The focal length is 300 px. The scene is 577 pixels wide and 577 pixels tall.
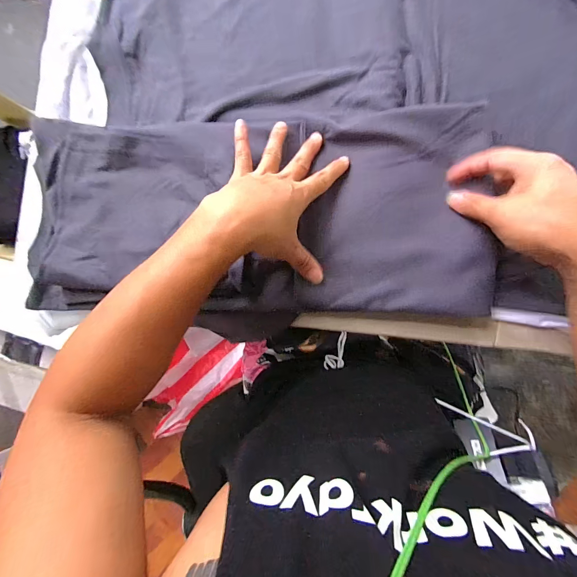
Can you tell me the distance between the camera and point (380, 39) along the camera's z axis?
35.3 centimetres

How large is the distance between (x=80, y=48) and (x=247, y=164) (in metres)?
0.286

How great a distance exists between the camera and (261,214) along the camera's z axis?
0.241 meters

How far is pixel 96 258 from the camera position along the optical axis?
1.096ft

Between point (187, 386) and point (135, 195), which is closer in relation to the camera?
point (135, 195)

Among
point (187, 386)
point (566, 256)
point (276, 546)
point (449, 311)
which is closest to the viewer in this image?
point (276, 546)

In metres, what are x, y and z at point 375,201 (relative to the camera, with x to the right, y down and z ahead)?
(0.095, -0.095, 0.331)

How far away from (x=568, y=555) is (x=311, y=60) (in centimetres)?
49.5

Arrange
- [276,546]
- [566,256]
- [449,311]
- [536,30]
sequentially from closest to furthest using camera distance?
[276,546] < [566,256] < [449,311] < [536,30]

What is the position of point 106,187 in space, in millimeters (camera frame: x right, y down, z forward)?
(-211, -117, 353)

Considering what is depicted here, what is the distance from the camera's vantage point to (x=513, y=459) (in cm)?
37.4

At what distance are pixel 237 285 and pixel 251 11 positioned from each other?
0.353 metres

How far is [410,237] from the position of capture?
0.322 m

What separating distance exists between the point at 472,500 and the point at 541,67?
1.452 ft

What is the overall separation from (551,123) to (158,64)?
467 mm

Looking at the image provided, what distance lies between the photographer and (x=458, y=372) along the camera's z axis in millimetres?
484

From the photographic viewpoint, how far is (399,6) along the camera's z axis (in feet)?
1.169

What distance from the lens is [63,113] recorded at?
0.383 meters

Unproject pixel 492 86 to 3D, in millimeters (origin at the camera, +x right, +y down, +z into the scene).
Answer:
(228, -225, 339)

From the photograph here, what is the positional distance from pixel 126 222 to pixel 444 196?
1.152 feet

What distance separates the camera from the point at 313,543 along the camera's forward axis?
7.25 inches

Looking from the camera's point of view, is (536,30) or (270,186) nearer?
(270,186)
